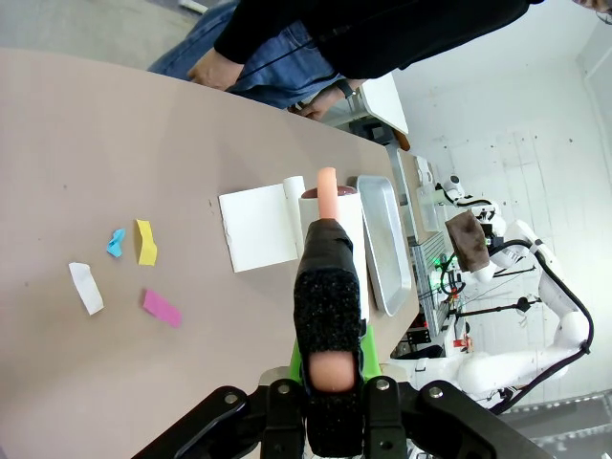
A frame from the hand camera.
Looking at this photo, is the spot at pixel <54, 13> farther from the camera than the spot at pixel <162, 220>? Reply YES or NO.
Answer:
YES
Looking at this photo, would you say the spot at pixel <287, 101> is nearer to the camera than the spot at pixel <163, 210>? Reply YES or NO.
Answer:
NO
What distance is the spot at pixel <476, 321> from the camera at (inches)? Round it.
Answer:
135 inches
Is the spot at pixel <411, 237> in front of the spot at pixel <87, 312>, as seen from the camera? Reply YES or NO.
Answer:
NO
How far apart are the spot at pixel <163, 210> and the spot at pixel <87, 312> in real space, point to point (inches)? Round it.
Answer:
6 inches
